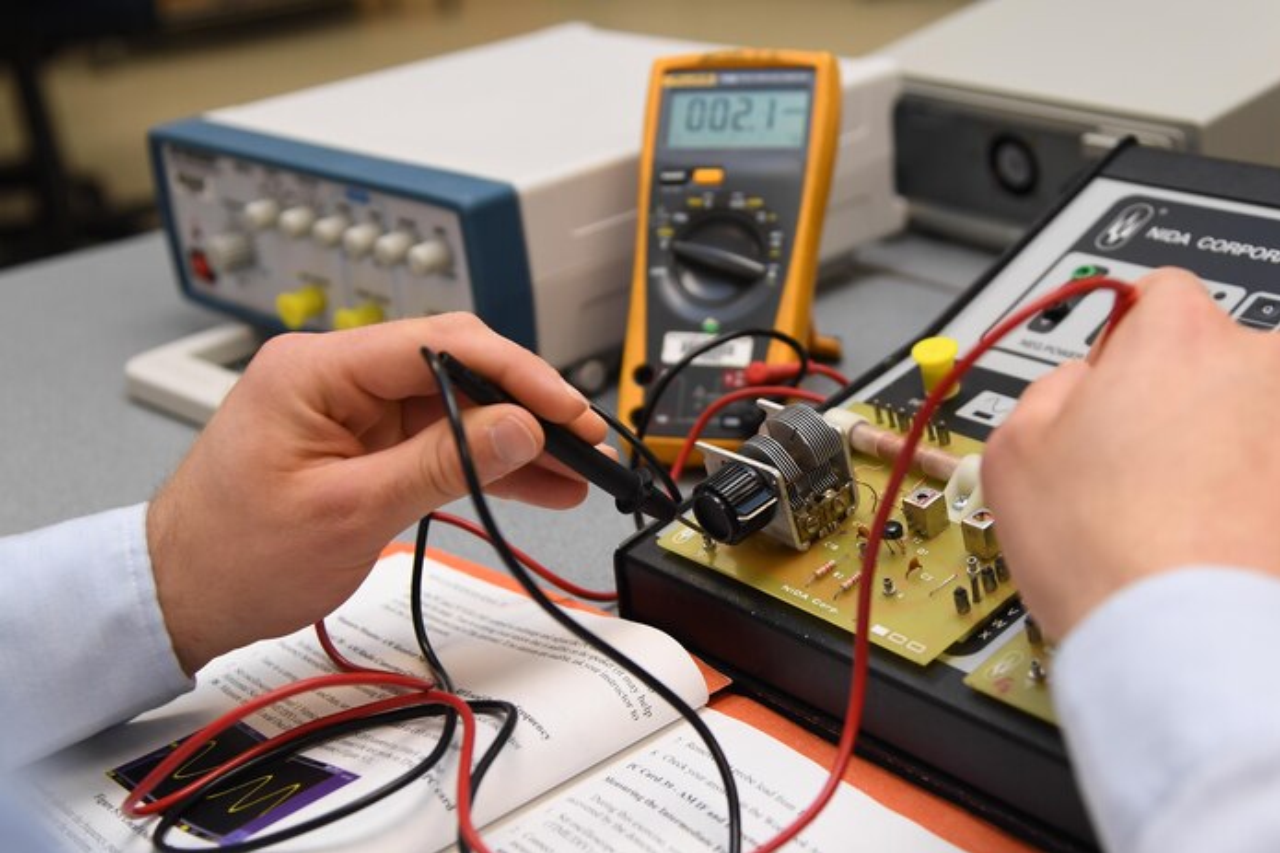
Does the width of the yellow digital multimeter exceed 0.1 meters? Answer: No.
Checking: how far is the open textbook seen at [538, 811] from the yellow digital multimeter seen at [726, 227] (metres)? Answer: Around 0.371 meters.
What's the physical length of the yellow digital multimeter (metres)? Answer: Around 0.185 meters.
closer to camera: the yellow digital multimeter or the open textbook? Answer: The open textbook.
